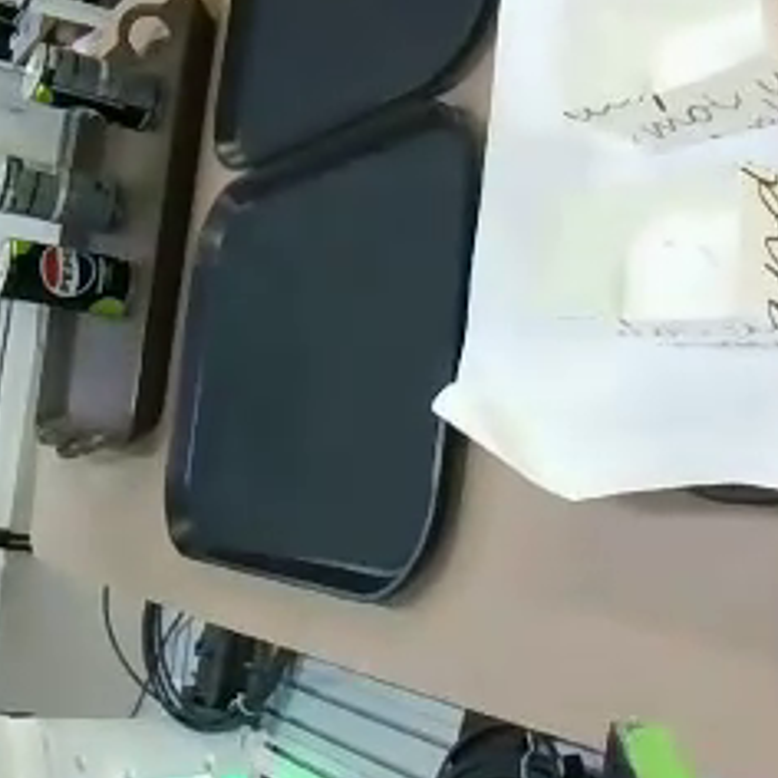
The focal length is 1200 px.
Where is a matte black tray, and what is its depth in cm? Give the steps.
Location: (324, 324)
Endpoints: (296, 582), (343, 136)
Size in pixels = √((343 - 296)² + (582 - 136)²) = 448 px
Physical size ≈ 26.1 cm
Distance from the camera = focal length × physical size / size in pixels = 1200 × 26.1 / 448 = 69.9 cm
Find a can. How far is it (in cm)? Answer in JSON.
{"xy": [44, 275], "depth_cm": 104.2}
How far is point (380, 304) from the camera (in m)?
0.628
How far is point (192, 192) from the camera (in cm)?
93.0
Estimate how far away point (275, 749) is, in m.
0.995
